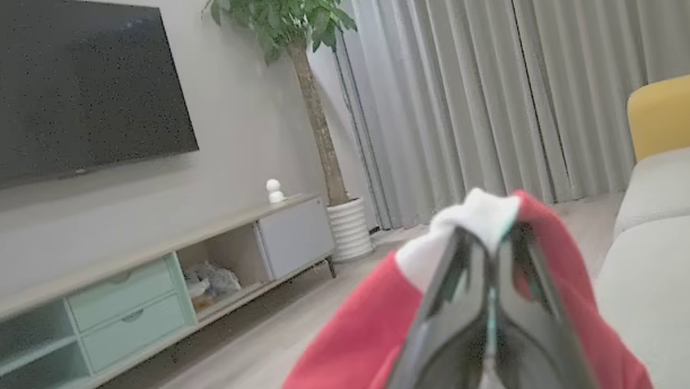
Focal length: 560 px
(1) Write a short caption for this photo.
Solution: Gripper holding red and white fabric in a living room
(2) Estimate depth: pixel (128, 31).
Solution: 2.81 m
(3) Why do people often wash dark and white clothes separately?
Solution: To stop dye staining the whites
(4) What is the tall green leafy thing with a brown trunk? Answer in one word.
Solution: Plant
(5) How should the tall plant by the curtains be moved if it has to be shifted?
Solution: Hold the pot and keep it upright
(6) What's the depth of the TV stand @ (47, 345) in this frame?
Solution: 2.10 m
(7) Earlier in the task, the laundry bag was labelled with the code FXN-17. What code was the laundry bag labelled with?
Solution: The laundry bag was labelled FXN-17.
